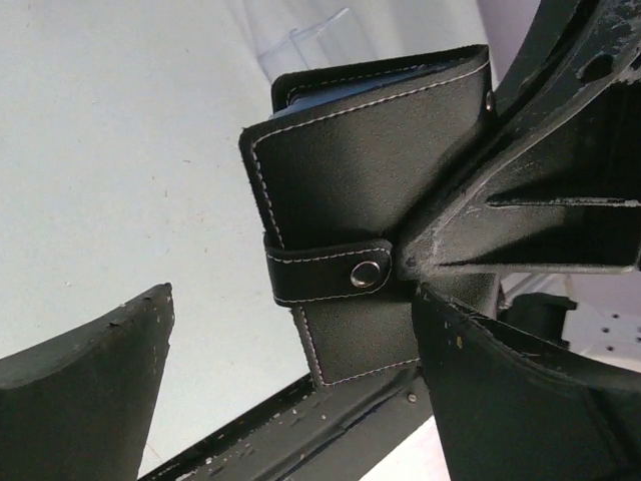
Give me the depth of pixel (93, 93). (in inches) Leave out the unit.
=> 13.8
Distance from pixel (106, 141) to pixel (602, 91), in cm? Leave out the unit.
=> 34.8
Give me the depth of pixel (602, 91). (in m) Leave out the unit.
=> 0.128
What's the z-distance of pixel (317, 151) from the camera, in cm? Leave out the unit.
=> 12.1
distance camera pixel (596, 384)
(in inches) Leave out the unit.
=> 2.7
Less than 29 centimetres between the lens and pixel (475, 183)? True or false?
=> True.
